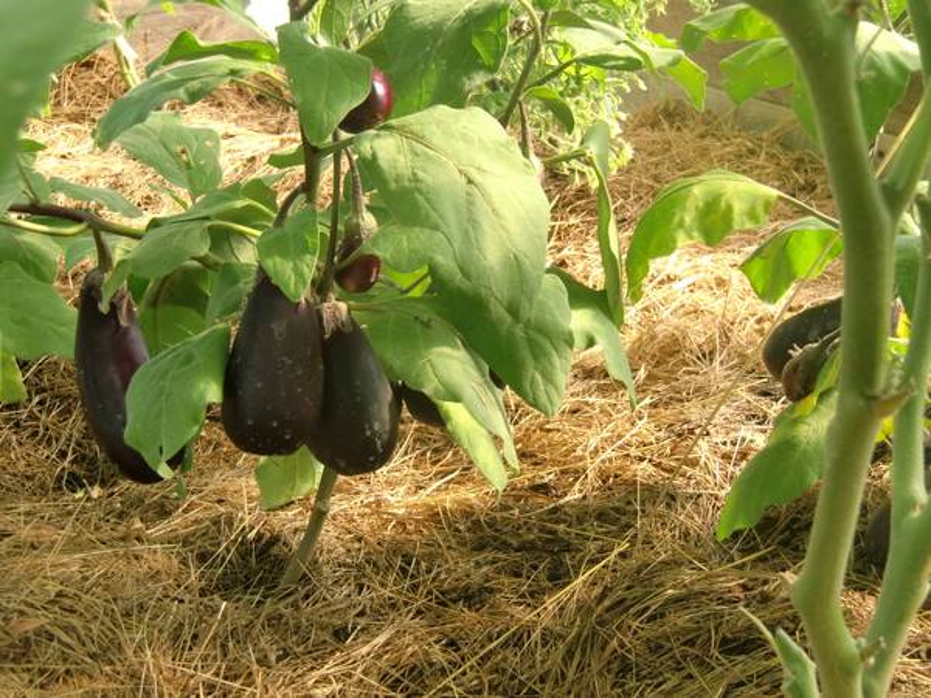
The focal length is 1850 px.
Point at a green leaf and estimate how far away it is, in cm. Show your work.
Position in the image: (474, 241)
Edge pixels: (408, 117), (557, 405)
Size in pixels = sqrt((557 - 408)**2 + (405 - 117)**2) = 324 px
Physical size ~ 21.5 cm
Distance from the camera = focal length * physical size / size in pixels = 1850 * 21.5 / 324 = 122.8 cm
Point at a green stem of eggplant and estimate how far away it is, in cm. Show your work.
Position in the image: (332, 230)
Edge pixels: (326, 297), (340, 154)
Size in pixels = sqrt((340 - 326)**2 + (297 - 154)**2) = 144 px
Physical size ~ 10.8 cm
Distance from the camera = focal length * physical size / size in pixels = 1850 * 10.8 / 144 = 138.8 cm
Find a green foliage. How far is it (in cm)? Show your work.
Position in the image: (779, 466)
Edge pixels: (720, 539), (835, 396)
Size in pixels = sqrt((835 - 720)**2 + (539 - 396)**2) = 184 px
Physical size ~ 13.8 cm
Distance from the camera = focal length * physical size / size in pixels = 1850 * 13.8 / 184 = 138.8 cm
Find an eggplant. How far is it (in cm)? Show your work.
Position in the image: (110, 373)
Edge pixels: (93, 270), (129, 478)
Size in pixels = sqrt((129 - 93)**2 + (478 - 270)**2) = 211 px
Physical size ~ 17.1 cm
Distance from the camera = focal length * physical size / size in pixels = 1850 * 17.1 / 211 = 149.9 cm
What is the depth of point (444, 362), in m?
1.36
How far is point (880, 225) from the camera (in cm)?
93.8
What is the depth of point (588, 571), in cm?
175.1
